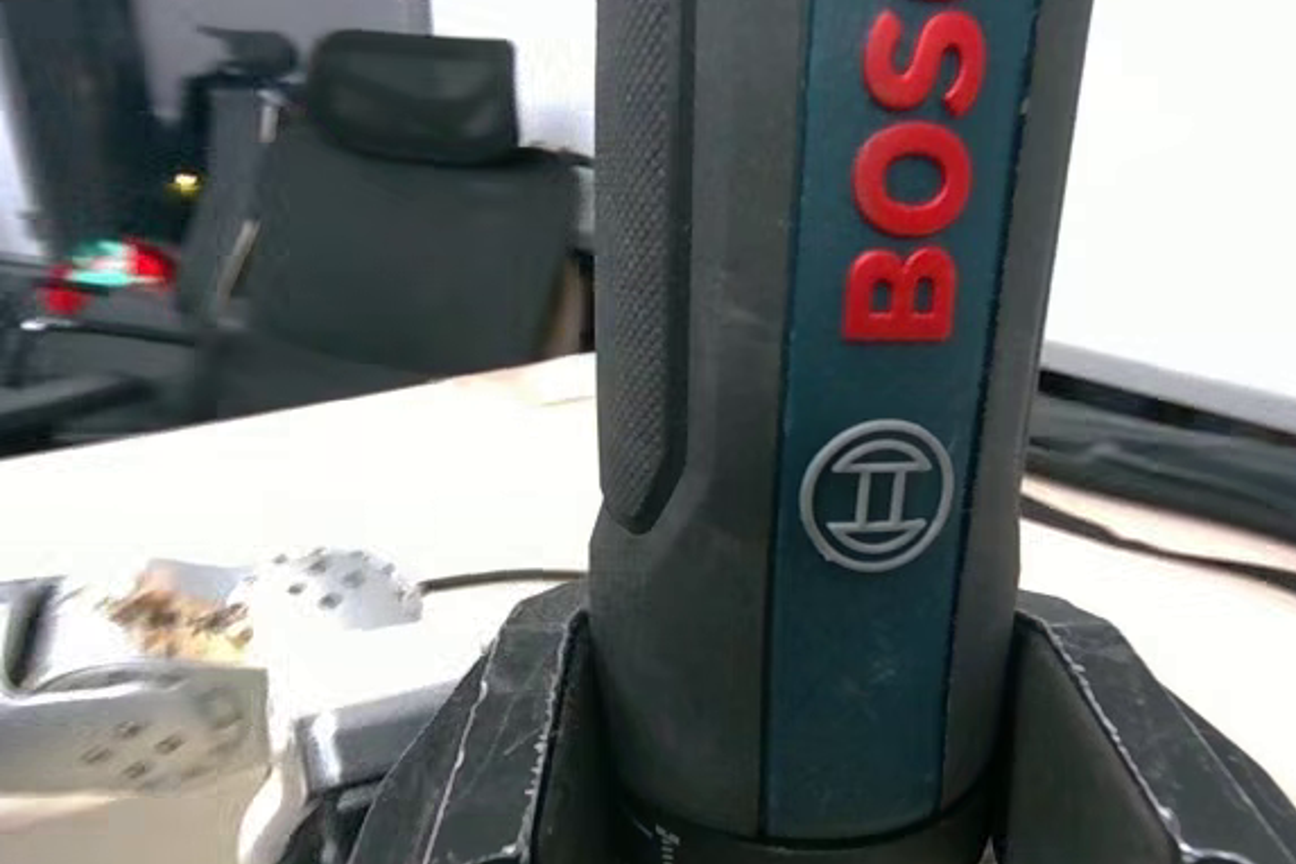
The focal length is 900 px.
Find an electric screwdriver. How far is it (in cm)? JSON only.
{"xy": [837, 141], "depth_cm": 5.8}
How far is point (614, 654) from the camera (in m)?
0.07
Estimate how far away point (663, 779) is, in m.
0.07
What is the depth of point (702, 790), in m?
0.07
